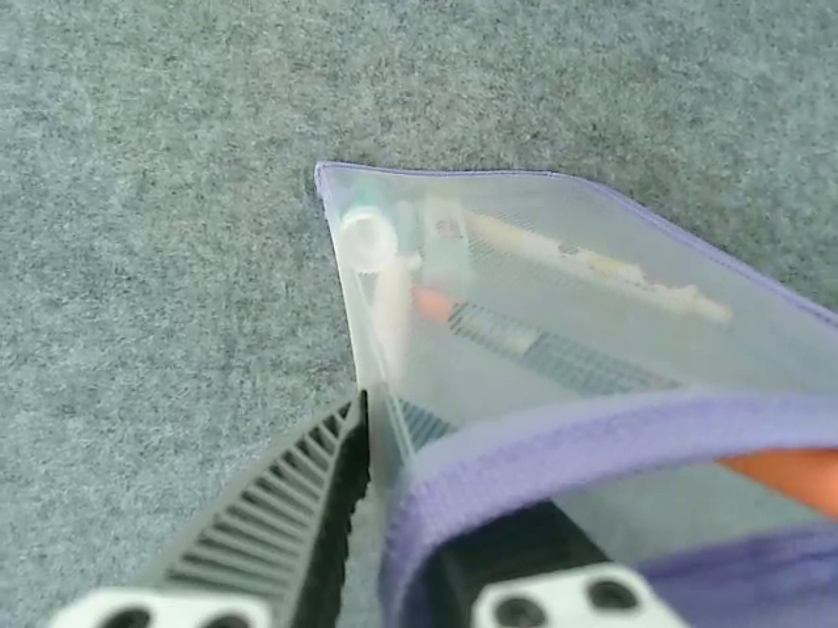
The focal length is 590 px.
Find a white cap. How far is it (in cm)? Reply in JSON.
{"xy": [368, 241], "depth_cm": 25.5}
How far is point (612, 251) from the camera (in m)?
0.25
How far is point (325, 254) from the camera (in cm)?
27.1
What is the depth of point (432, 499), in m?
0.09
